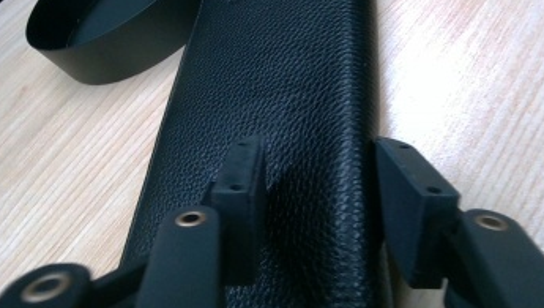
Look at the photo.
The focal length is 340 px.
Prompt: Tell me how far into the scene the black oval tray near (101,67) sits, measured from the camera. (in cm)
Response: The depth is 20.7 cm.

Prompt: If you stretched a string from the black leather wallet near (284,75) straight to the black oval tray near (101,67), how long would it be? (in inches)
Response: Around 5.3 in, point to point.

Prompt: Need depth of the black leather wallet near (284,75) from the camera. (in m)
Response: That's 0.127 m.

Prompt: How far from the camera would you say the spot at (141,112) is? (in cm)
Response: It's roughly 19.1 cm from the lens.

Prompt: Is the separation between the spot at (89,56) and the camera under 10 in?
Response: Yes

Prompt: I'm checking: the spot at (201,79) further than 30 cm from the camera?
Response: No

